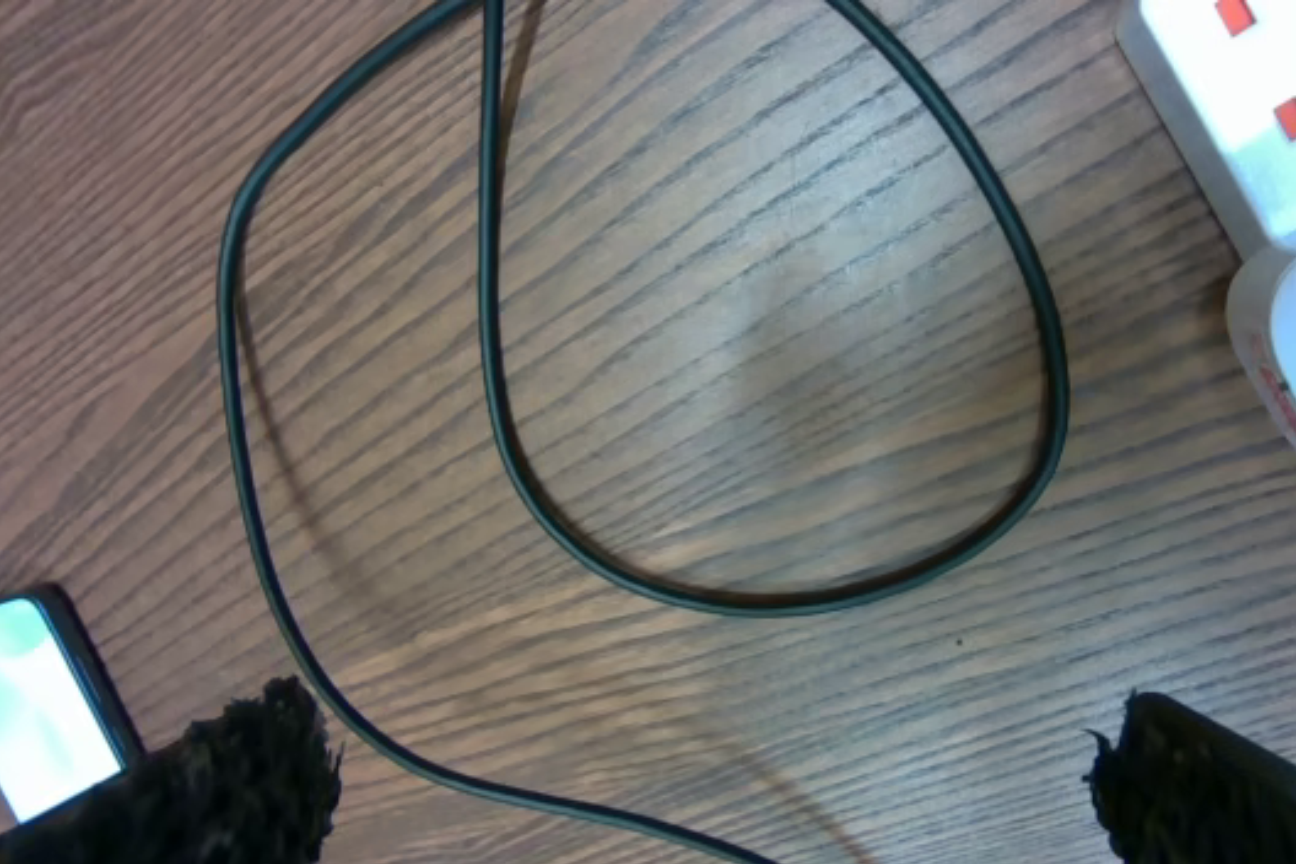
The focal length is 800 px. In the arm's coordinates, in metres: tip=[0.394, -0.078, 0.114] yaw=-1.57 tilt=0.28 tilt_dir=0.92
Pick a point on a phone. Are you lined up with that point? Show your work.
Phone: pixel (45, 722)
Where the gripper would land: (838, 457)
Gap right in the picture ≈ -0.295 m
Gap up in the picture ≈ -0.127 m
Picture right, in the arm's axes = (cos(yaw), sin(yaw)) = (cos(-1.57), sin(-1.57)) = (0.001, -1.000)
Picture up, in the arm's axes = (-sin(yaw), cos(yaw)) = (1.000, 0.001)
Move = gap right × picture right + gap up × picture up = -0.295 × (0.001, -1.000) + (-0.127) × (1.000, 0.001) = (-0.127, 0.295) m
Target = tip + move = (0.394, -0.078) + (-0.127, 0.295) = (0.267, 0.217) m
Distance to move = √((-0.127)² + 0.295²) = 0.321 m
Lined up (within 0.02 m)? 0.321 ≥ 0.02, so no
